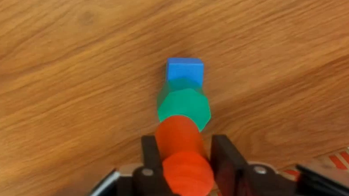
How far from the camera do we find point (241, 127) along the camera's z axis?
33.9 cm

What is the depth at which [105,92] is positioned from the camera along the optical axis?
12.70 inches

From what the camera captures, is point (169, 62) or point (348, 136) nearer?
point (169, 62)

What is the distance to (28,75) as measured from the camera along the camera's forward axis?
314 mm

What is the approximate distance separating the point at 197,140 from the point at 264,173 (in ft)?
0.186

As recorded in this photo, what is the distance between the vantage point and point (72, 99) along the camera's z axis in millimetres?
323

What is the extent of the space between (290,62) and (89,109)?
200 mm

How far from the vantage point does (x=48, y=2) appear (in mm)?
297

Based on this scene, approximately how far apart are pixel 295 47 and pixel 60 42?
0.220 metres

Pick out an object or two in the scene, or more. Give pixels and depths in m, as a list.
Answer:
- cylinder (190, 178): 0.166 m

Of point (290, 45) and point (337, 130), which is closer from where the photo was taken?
point (290, 45)

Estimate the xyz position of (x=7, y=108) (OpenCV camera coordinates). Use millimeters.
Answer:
(-175, 11, 323)

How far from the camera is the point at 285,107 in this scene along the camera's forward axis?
0.336 m

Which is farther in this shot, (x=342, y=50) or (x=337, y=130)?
(x=337, y=130)

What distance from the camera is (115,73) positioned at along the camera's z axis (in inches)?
12.52

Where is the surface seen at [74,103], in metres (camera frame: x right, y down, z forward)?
(-0.103, 0.005, 0.324)

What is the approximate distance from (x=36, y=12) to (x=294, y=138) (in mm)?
283

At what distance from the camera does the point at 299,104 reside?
1.100 ft
